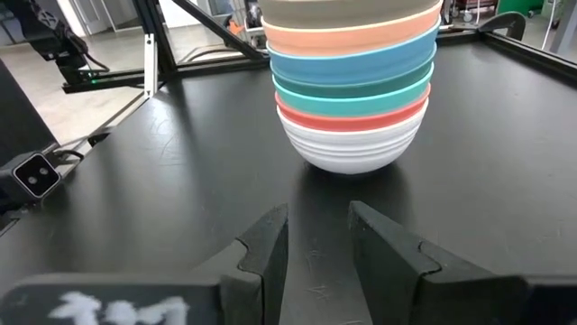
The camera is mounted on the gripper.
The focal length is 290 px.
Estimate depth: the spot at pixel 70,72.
~75.4 centimeters
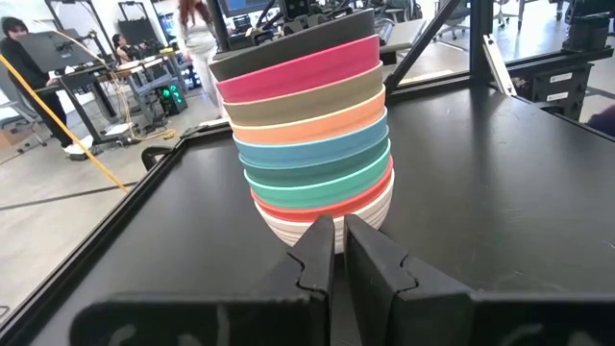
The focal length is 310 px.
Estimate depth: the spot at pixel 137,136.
~416.1 centimeters
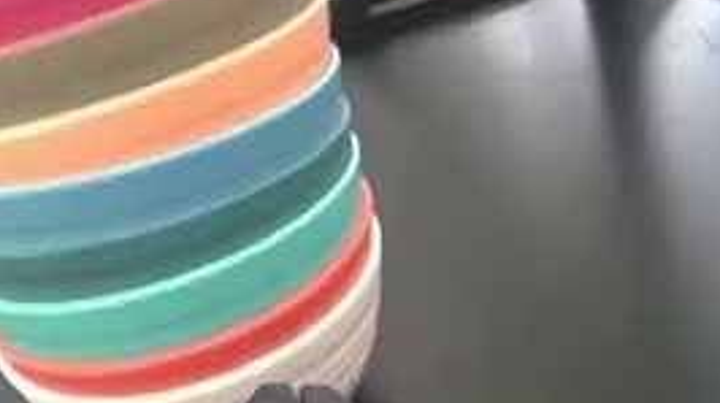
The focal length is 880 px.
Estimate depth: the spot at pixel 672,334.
~35.5 centimeters
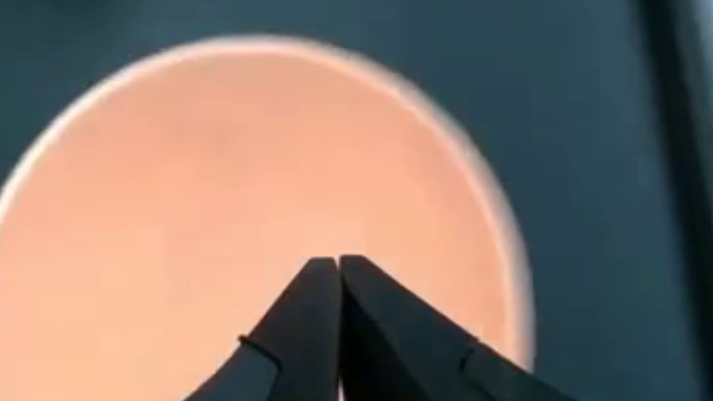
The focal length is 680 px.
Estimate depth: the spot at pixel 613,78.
~46.6 centimeters
